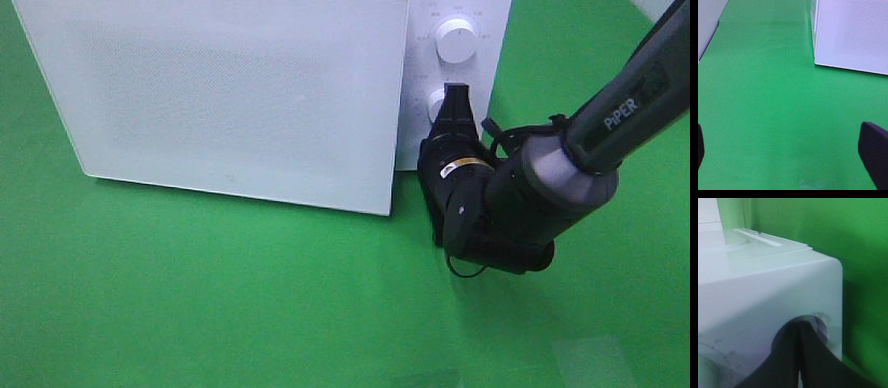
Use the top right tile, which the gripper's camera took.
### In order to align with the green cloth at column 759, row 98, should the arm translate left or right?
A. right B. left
B

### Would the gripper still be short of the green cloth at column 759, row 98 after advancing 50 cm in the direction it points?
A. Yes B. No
B

